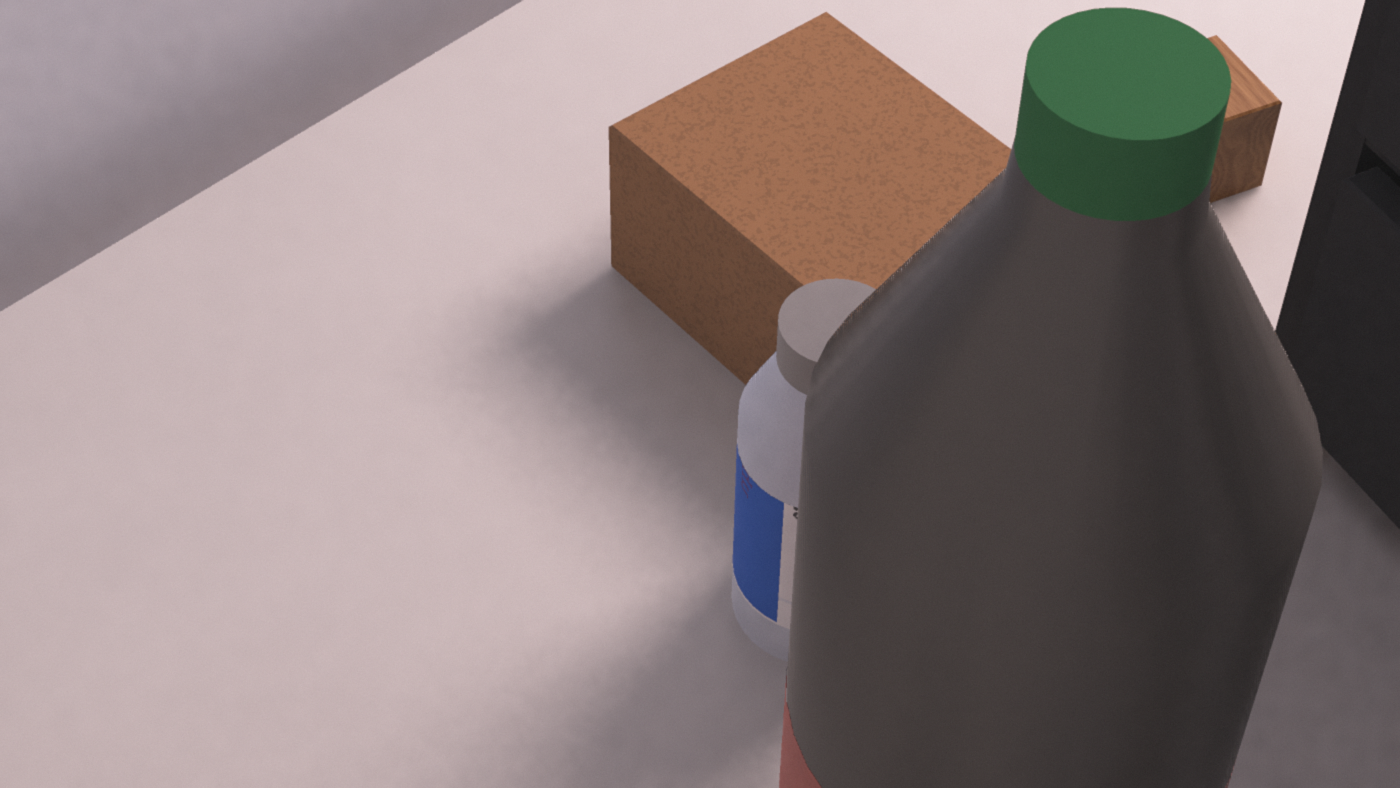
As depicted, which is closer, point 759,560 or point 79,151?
point 759,560

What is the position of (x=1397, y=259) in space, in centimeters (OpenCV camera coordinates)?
(18.4, -3.5, 63.7)

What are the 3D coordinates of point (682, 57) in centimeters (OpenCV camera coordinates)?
(-0.6, -11.7, 83.7)

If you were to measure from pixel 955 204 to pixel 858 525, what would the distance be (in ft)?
1.048

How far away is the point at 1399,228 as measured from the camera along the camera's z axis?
633 mm

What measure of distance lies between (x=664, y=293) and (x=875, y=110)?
0.281 ft

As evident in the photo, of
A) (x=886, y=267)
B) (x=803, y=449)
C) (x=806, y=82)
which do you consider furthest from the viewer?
(x=806, y=82)

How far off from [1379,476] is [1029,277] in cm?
34.5

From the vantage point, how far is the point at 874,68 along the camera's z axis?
0.741m

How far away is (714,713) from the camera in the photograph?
0.652 meters

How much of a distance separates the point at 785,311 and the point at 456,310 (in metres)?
0.182

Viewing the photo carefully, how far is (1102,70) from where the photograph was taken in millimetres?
354

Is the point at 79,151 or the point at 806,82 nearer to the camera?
the point at 806,82

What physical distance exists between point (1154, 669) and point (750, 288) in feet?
1.061

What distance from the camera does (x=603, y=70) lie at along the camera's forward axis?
0.832m

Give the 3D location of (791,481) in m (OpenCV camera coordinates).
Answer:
(0.023, 0.022, 0.609)

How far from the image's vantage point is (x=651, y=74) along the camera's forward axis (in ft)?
2.725

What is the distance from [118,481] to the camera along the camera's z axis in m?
0.705

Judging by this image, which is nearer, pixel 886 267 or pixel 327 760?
pixel 327 760

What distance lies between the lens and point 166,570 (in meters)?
0.683

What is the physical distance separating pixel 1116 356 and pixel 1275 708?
31.7 centimetres

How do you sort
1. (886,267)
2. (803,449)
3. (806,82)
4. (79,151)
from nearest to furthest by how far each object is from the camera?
(803,449) → (886,267) → (806,82) → (79,151)

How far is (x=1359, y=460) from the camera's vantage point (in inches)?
26.98
